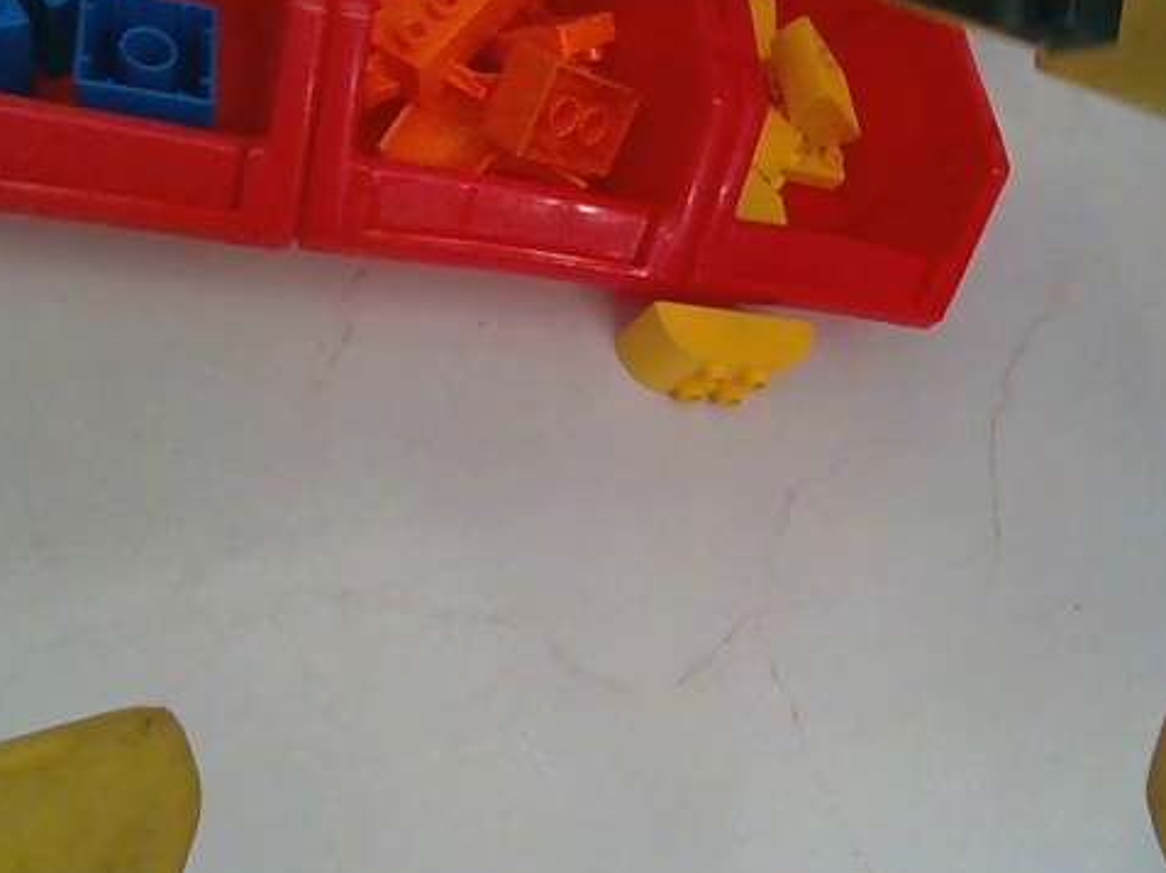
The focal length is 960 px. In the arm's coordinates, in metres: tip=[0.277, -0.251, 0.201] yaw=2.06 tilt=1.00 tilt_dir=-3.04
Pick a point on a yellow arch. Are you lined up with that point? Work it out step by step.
Yellow arch: pixel (711, 352)
Where the gripper would land if lowered vertically: (304, 817)
Error right in the picture ~ 0.102 m
Error up in the picture ~ 0.141 m
Picture right, in the arm's axes = (cos(yaw), sin(yaw)) = (cos(2.06), sin(2.06)) = (-0.470, 0.883)
Picture up, in the arm's axes = (-sin(yaw), cos(yaw)) = (-0.883, -0.470)
Move = error right * picture right + error up * picture up = 0.102 * (-0.470, 0.883) + 0.141 * (-0.883, -0.470) = (-0.172, 0.024) m
Goal = tip + move = (0.277, -0.251) + (-0.172, 0.024) = (0.105, -0.227) m
Length of the move = sqrt((-0.172)**2 + 0.024**2) = 0.174 m
Lined up (within 0.02 m)? 0.174 >= 0.02, so no
